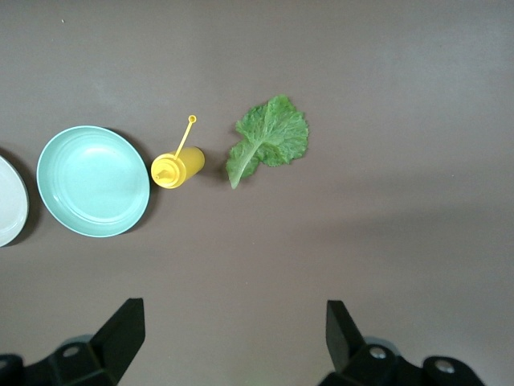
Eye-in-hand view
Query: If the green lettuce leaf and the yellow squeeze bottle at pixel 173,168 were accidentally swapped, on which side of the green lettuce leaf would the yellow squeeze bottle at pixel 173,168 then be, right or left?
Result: right
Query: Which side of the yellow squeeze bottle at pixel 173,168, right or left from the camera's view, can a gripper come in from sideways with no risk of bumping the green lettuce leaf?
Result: left
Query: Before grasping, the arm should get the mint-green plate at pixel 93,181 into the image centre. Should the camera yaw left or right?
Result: left
